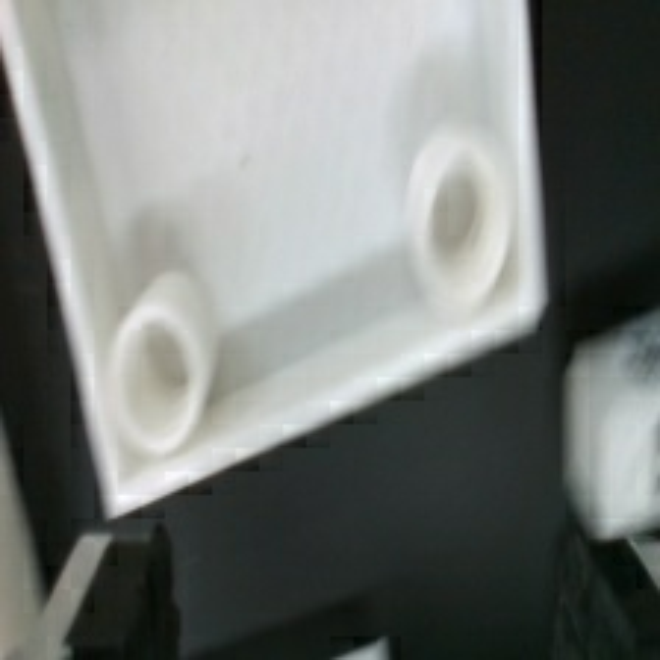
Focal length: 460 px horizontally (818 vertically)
From the viewpoint of this photo, the point at (x=187, y=437) is 6.9 in away.
Between the point at (x=360, y=626) and the point at (x=481, y=243), the one closer to the camera is the point at (x=481, y=243).
From the viewpoint of this photo, the point at (x=178, y=381) is 7.7 in away.
The distance from the point at (x=452, y=587) to the point at (x=178, y=381) is 5.4 in.
